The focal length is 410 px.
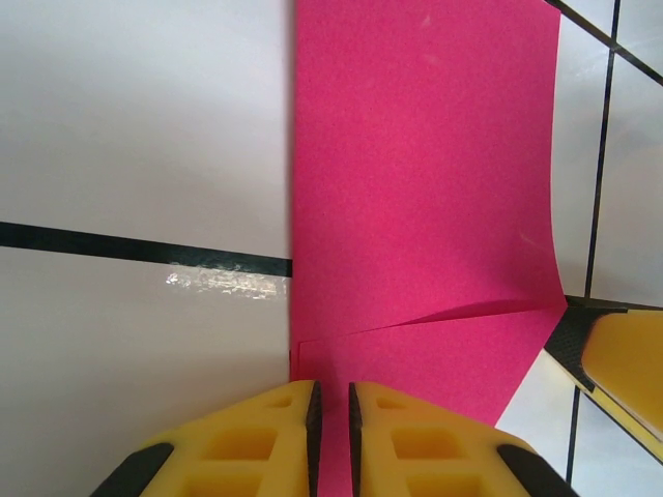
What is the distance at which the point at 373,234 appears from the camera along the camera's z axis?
10.2cm

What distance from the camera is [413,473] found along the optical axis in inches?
2.26

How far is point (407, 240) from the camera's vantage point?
0.107 m

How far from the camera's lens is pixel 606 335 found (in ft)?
0.314

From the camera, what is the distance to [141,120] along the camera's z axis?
0.251ft

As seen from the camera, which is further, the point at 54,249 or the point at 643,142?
the point at 643,142

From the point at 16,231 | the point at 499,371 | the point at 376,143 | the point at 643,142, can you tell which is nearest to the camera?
the point at 16,231

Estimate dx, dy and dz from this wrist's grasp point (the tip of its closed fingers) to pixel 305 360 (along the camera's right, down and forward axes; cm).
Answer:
(-0.7, -0.9, 0.0)

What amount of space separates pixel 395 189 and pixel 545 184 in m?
0.065

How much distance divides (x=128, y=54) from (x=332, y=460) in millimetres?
97

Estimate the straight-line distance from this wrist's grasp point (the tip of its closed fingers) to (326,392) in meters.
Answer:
0.004

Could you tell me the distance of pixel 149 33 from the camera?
0.077 meters

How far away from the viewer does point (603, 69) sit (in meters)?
0.154

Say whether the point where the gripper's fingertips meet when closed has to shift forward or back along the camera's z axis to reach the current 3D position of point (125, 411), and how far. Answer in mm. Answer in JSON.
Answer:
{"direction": "back", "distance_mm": 17}

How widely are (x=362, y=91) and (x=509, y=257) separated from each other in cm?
6.9

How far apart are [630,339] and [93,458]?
112 mm

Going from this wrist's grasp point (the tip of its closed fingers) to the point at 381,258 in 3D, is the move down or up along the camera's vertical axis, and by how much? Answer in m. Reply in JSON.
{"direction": "up", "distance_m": 0.032}

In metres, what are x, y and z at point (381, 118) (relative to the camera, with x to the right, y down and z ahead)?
(0.013, -0.033, 0.102)

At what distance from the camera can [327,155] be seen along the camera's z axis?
0.095m

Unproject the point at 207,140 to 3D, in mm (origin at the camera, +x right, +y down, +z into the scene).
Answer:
(-25, -22, 83)

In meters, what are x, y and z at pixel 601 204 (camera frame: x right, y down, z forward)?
(0.105, -0.018, 0.156)

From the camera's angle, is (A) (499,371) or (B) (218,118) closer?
(B) (218,118)

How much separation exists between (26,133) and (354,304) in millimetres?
73

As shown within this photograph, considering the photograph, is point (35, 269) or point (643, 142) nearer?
point (35, 269)

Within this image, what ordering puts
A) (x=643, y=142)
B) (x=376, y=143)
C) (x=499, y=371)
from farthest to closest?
1. (x=643, y=142)
2. (x=499, y=371)
3. (x=376, y=143)

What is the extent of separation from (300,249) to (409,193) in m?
0.034

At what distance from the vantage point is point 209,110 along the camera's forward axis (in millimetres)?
83
